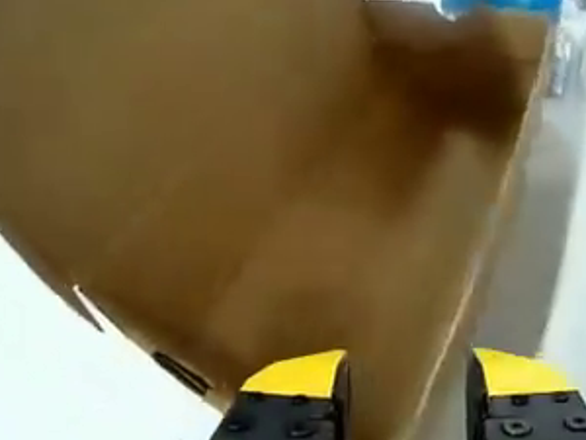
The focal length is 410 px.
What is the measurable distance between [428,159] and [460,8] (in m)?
0.129

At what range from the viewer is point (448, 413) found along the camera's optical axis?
0.185 meters

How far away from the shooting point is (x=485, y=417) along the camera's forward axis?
0.239 ft

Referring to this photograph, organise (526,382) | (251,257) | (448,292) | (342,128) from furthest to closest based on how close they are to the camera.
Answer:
(342,128) → (251,257) → (448,292) → (526,382)

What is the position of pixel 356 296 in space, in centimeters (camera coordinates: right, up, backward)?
(3.6, -4.4, -23.7)

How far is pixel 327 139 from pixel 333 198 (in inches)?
1.87

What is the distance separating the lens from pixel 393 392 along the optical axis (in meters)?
0.196

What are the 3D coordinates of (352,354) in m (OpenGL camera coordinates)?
(0.029, -0.074, -0.216)

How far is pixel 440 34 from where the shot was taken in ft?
0.930

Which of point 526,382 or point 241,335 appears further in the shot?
point 241,335

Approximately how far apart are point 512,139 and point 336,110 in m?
0.137

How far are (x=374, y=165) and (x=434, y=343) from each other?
139mm

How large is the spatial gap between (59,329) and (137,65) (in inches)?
9.39

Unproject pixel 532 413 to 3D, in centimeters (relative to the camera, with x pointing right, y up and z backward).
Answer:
(4.6, -4.2, -6.9)

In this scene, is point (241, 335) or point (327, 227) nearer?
point (241, 335)

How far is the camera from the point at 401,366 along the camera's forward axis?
0.666ft

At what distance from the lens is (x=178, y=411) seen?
8.94 inches

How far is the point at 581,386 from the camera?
0.541 feet

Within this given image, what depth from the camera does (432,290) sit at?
0.737ft

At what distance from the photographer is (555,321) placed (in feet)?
0.630

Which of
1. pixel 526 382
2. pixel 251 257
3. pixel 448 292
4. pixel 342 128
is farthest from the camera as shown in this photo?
pixel 342 128

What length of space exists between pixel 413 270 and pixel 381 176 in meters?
0.078

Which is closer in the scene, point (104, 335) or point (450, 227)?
point (450, 227)
